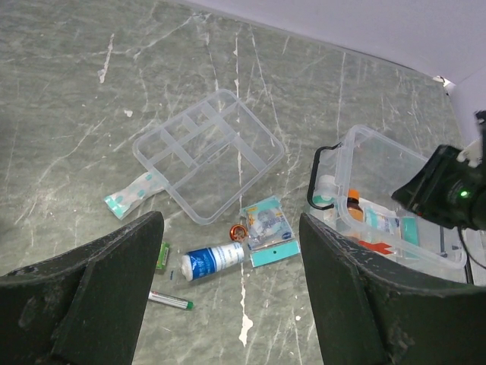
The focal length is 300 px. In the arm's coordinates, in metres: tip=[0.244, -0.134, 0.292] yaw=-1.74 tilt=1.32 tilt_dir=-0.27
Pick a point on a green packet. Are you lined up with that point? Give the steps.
Green packet: pixel (162, 266)
Spot straight below the gripper: (167, 281)
Offset right in the image ≈ -0.008 m
Offset up in the image ≈ 0.017 m
Image right, in the arm's axes = (cos(yaw), sin(yaw)) = (cos(-1.74), sin(-1.74)) = (-0.168, -0.986)
Image up, in the arm's axes = (-sin(yaw), cos(yaw)) = (0.986, -0.168)
Move = offset right * image right + offset up * image up = -0.008 * (-0.168, -0.986) + 0.017 * (0.986, -0.168) = (0.018, 0.005) m
Goal = tip + move = (0.244, -0.134) + (0.018, 0.005) = (0.262, -0.129) m
Distance to move = sqrt(0.018^2 + 0.005^2) = 0.019 m
Lined up (within 0.02 m)? 0.019 < 0.02, so yes
